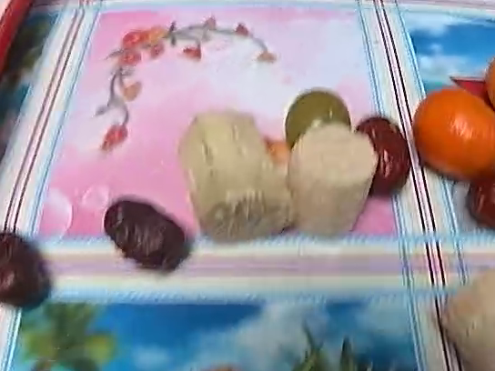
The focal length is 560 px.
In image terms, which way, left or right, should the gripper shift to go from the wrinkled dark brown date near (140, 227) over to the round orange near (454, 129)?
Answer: Right.
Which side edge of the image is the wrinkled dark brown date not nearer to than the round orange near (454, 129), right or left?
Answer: Right.
